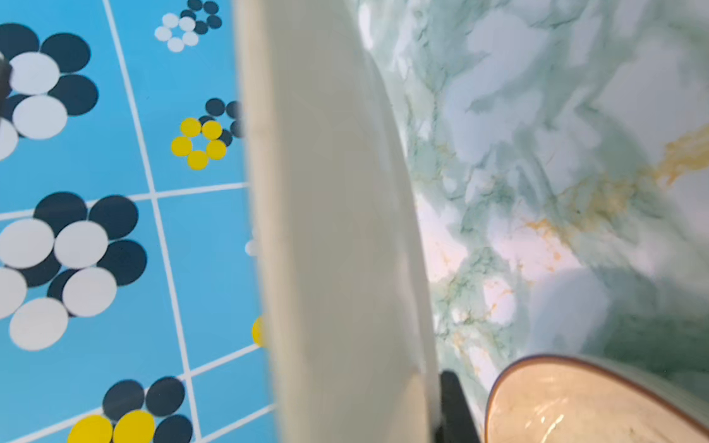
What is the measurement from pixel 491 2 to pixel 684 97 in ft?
0.294

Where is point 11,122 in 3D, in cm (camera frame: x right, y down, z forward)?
(-26.9, -7.6, 35.6)

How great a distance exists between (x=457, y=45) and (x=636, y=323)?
0.138 metres

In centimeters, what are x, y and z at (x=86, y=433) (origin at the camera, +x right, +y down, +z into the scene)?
(-19.3, 14.1, 35.6)

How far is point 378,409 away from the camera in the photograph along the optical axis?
0.072m

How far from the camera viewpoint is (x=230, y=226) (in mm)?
396

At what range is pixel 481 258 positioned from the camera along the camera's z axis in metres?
0.233

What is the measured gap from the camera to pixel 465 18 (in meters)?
0.191

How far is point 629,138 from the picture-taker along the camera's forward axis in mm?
132

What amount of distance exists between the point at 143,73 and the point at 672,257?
410mm

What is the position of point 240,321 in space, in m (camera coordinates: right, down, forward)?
(-0.095, 0.077, 0.392)

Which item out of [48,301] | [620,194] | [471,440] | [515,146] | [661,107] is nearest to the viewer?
[471,440]

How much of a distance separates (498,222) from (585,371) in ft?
0.278

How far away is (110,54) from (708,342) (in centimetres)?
44.6

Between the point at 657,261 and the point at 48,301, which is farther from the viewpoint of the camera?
the point at 48,301

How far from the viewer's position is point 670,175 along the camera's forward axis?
0.403 feet

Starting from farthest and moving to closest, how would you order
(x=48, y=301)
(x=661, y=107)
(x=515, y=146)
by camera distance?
1. (x=48, y=301)
2. (x=515, y=146)
3. (x=661, y=107)

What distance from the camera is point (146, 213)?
378mm

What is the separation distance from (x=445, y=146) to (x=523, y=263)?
7.5 centimetres

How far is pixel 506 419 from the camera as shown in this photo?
0.202 m

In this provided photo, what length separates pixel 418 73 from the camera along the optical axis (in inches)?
9.60

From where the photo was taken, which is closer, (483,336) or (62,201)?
(483,336)

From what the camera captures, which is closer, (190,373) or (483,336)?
(483,336)
